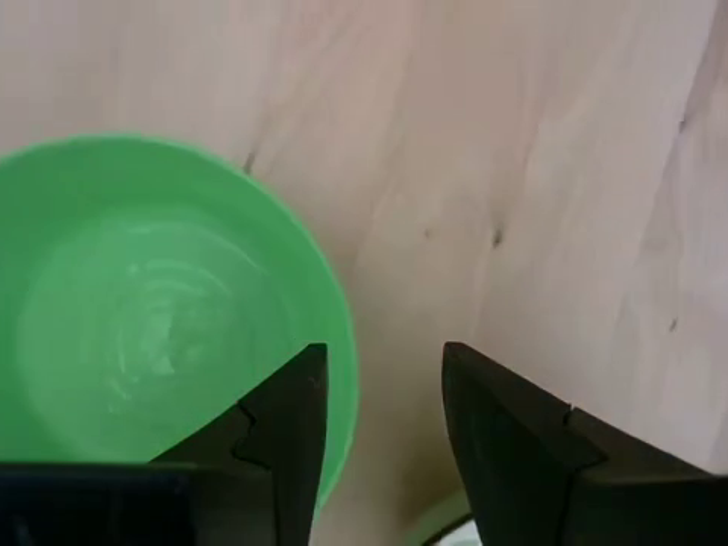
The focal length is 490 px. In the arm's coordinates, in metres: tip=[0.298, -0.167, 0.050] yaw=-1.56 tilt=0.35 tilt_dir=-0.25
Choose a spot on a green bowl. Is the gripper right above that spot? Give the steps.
Green bowl: pixel (109, 282)
Where the gripper would land: (339, 334)
Error right in the picture ≈ -0.077 m
Error up in the picture ≈ 0.018 m
Picture right, in the arm's axes = (cos(yaw), sin(yaw)) = (cos(-1.56), sin(-1.56)) = (0.011, -1.000)
Picture up, in the arm's axes = (-sin(yaw), cos(yaw)) = (1.000, 0.011)
Move = error right × picture right + error up × picture up = -0.077 × (0.011, -1.000) + 0.018 × (1.000, 0.011) = (0.017, 0.077) m
Goal = tip + move = (0.298, -0.167) + (0.017, 0.077) = (0.315, -0.090) m
Length of the move = √(0.017² + 0.077²) = 0.079 m
Lined up (within 0.02 m)? 0.079 ≥ 0.02, so no
